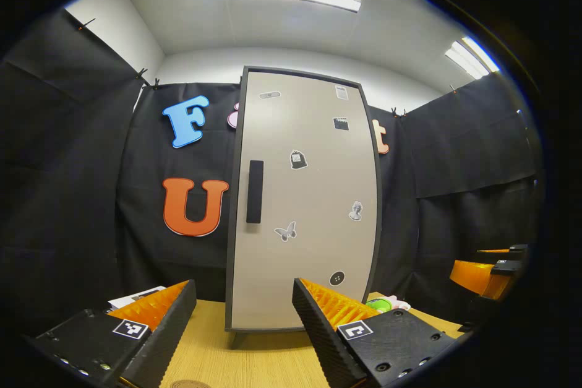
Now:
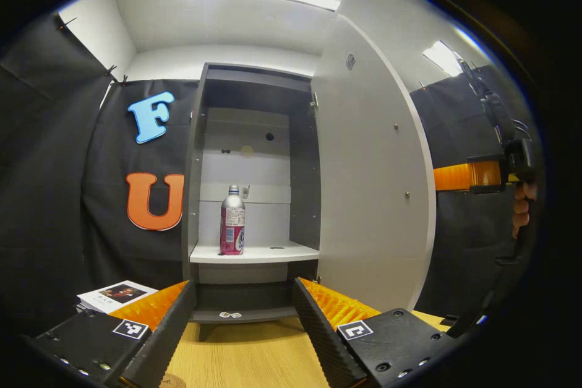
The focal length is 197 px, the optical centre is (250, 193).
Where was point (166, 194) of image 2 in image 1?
[203, 200]
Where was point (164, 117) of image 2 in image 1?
[200, 121]
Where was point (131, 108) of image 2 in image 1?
[166, 112]
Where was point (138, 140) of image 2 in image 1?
[175, 145]
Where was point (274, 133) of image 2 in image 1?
hidden
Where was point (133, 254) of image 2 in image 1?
[168, 258]
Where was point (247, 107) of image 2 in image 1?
hidden
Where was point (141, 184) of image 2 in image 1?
[178, 189]
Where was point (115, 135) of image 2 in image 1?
[150, 139]
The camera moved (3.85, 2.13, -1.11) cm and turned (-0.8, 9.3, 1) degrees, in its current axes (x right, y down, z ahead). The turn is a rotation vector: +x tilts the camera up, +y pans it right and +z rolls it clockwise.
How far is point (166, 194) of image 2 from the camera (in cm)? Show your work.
Same point in image 1: (203, 200)
Lens distortion: too large to triangulate
Depth ≈ 83.3 cm
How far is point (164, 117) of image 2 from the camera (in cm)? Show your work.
Same point in image 1: (200, 121)
Lens distortion: too large to triangulate
Depth ≈ 93.4 cm
